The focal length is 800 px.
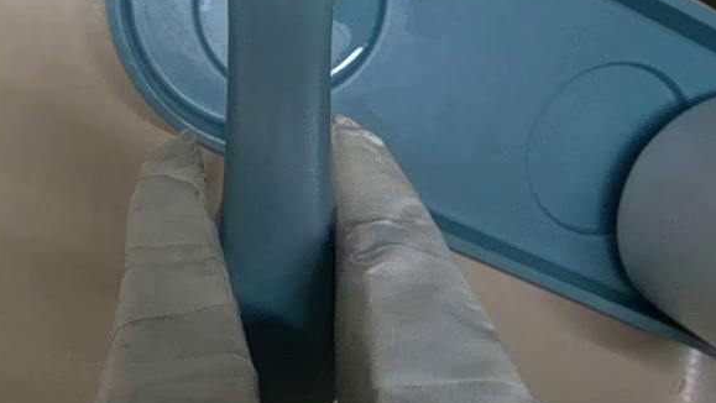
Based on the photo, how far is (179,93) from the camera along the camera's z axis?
10.99 inches

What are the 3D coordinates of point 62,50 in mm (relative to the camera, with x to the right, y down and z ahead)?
(-118, -61, 305)

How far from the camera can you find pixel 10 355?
332mm

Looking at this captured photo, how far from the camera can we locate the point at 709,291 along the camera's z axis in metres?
0.300

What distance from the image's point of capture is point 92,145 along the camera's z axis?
319 millimetres

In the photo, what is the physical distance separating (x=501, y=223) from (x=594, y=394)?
0.429 ft

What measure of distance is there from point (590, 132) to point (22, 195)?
0.239 metres

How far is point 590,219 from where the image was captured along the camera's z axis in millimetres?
365

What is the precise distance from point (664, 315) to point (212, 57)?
0.221m

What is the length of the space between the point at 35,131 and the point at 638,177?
0.801 feet

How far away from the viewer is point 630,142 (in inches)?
14.15

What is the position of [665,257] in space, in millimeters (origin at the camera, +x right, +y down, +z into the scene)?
(112, 21, 322)

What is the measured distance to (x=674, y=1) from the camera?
327mm

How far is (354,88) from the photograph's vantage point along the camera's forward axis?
0.315 metres

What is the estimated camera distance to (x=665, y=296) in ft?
1.093

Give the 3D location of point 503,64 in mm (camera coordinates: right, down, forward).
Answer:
(57, -55, 335)

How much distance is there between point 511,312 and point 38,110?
9.46 inches
